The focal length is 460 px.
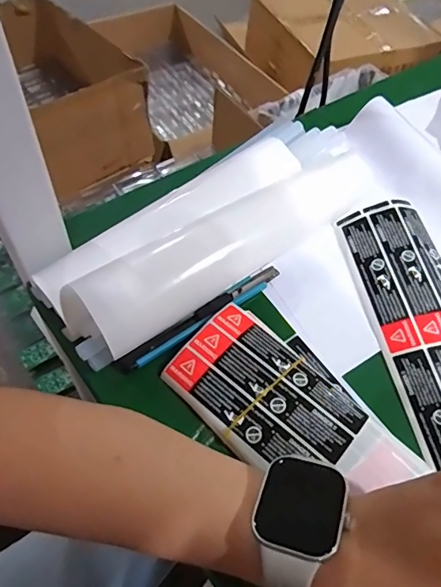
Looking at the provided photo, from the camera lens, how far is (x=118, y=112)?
1139mm

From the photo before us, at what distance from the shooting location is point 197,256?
0.349m

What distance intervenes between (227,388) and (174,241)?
116 mm

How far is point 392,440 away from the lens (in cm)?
28.6

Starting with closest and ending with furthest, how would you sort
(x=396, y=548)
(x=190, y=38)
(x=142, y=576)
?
(x=396, y=548)
(x=142, y=576)
(x=190, y=38)

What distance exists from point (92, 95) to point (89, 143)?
0.462ft

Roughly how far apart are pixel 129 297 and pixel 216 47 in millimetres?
1690

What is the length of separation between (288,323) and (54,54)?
1248mm

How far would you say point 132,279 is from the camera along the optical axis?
319 mm

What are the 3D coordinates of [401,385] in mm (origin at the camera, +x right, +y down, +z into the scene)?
(125, 64, 321)

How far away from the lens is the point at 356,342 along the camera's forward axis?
13.39 inches

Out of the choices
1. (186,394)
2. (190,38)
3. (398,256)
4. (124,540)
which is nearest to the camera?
(124,540)

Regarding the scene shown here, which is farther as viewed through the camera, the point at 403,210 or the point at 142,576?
the point at 142,576

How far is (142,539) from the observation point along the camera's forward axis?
0.234 metres

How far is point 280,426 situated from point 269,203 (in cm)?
18.5

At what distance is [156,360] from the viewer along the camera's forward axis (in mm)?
321

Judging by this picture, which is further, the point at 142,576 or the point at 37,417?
the point at 142,576

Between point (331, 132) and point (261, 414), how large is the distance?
0.953 ft

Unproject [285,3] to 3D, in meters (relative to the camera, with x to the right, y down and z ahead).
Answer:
(0.243, -1.082, 1.725)

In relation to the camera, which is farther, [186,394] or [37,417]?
[186,394]

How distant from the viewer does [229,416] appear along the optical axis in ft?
0.958

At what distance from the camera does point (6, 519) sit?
0.817 feet

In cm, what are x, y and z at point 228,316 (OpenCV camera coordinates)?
(0.5, 1.6, 32.8)
